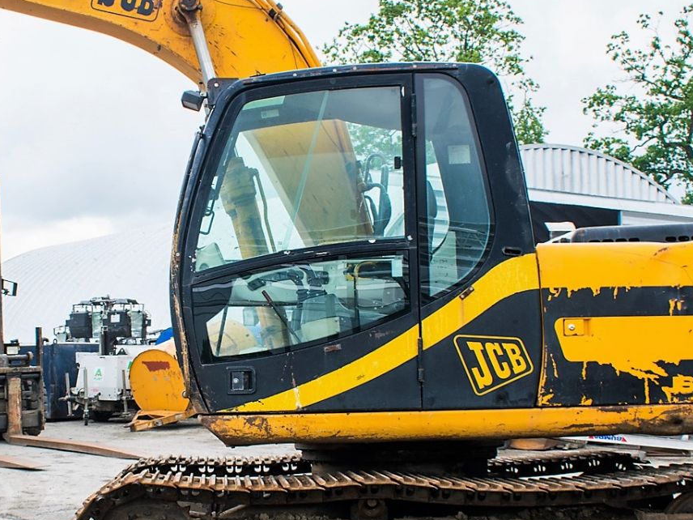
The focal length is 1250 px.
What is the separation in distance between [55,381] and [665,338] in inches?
763

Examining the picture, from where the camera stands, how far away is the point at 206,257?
6.02m

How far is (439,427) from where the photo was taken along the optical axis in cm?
601

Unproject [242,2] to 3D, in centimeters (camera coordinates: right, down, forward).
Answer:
(-61, -151, 727)

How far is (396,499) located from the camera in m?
6.11

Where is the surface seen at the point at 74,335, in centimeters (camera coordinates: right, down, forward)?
(-635, 178, 2873)

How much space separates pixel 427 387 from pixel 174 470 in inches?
57.9

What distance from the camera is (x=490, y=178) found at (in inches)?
240

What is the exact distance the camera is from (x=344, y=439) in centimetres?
604

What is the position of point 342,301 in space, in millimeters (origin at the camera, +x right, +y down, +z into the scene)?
(-21, 198, 5993)

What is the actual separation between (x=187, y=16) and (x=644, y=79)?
46260 mm

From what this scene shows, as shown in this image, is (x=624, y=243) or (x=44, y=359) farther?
(x=44, y=359)

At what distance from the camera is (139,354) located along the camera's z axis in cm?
2074

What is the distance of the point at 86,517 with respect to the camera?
19.0 feet

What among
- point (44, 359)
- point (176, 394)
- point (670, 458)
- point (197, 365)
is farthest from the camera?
point (44, 359)

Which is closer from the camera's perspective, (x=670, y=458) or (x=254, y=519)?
(x=254, y=519)

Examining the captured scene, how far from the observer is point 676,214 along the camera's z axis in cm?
2210

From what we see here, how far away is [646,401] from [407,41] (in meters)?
32.6

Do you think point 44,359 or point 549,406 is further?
point 44,359

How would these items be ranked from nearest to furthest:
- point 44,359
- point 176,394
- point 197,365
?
point 197,365 → point 176,394 → point 44,359

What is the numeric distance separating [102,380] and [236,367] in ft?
56.6

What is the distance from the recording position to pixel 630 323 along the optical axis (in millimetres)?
6122

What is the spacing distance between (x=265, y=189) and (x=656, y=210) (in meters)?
16.6
